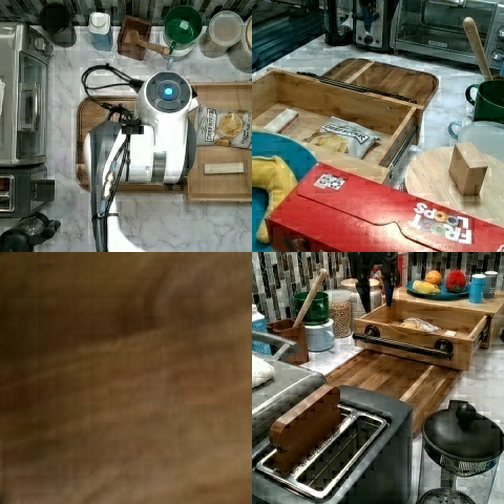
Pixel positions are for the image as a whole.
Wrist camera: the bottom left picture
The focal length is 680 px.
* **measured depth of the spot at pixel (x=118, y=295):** 0.381 m
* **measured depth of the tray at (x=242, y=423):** 0.370 m
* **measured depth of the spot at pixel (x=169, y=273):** 0.387 m
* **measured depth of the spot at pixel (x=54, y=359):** 0.368 m
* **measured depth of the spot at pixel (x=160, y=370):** 0.373 m
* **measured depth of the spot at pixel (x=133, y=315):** 0.379 m
